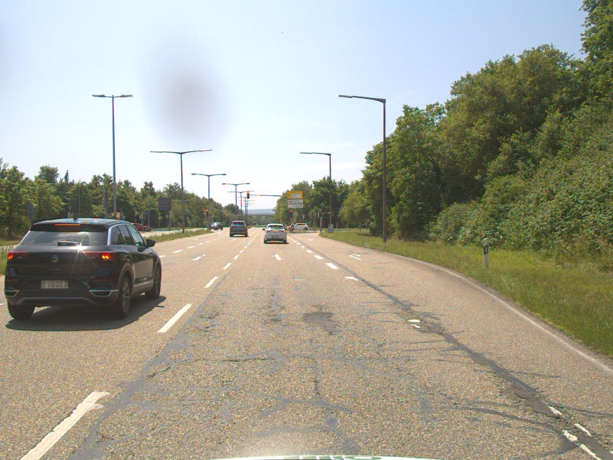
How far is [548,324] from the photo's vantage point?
9257 millimetres

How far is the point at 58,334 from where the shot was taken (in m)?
8.27

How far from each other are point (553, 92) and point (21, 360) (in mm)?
36604

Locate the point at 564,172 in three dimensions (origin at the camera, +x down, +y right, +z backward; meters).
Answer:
(-2.52, 11.86, -28.53)

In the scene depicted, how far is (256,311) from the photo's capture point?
10.5 meters

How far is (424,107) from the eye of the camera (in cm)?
5225

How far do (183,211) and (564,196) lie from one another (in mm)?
50145

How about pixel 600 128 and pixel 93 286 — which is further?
pixel 600 128

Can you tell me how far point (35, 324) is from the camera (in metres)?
8.95

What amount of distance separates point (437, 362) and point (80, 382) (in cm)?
371

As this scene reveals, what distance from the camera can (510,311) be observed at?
1056 cm

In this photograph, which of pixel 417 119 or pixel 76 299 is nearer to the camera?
pixel 76 299

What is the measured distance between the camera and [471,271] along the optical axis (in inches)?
695

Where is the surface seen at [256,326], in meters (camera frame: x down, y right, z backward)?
(1.36, -0.74, -9.15)

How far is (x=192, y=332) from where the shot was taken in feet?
27.9

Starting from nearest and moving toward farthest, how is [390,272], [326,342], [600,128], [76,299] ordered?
[326,342] → [76,299] → [390,272] → [600,128]

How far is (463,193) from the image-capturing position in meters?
46.5

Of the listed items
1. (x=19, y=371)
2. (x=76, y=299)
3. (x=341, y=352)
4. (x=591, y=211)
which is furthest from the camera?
(x=591, y=211)

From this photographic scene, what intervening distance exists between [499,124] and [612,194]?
21.1 meters

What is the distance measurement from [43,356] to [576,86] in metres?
38.9

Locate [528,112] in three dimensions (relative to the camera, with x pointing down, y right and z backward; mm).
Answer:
(-6753, 13431, -37558)

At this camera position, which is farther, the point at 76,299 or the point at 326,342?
the point at 76,299

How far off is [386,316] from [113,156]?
30.6 metres
